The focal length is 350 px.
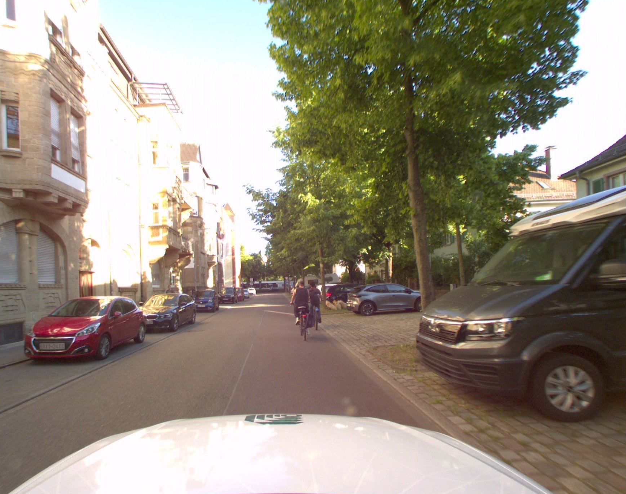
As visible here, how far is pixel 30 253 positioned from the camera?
32.5 feet

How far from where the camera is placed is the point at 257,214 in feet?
65.9

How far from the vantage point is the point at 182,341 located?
1036cm

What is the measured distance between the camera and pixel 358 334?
35.3 feet

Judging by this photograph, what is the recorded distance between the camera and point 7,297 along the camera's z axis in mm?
8723

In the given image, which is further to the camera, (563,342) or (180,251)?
(180,251)

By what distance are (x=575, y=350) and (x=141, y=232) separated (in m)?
20.0

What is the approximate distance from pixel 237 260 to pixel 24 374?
69604mm

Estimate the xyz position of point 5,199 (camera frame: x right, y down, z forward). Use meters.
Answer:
(-8.51, -1.32, 8.78)

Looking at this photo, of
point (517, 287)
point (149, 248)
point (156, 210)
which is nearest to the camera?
point (517, 287)

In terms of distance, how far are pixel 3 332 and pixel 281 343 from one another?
311 inches

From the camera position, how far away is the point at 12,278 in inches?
362

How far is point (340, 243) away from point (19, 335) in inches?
505

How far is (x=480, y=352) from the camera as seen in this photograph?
13.2 feet

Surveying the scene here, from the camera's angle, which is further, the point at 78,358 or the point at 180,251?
the point at 180,251

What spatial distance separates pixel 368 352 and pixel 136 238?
52.6ft

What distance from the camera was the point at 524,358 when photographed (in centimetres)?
391

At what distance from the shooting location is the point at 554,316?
3.99 meters

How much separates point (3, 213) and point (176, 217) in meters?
13.7

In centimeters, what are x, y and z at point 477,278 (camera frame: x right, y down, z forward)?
(240, 49, 556)

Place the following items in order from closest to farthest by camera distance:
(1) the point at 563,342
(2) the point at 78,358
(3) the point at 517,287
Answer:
1. (1) the point at 563,342
2. (3) the point at 517,287
3. (2) the point at 78,358

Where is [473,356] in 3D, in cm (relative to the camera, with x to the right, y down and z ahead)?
(176, 122, 407)

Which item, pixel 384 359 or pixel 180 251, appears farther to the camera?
pixel 180 251
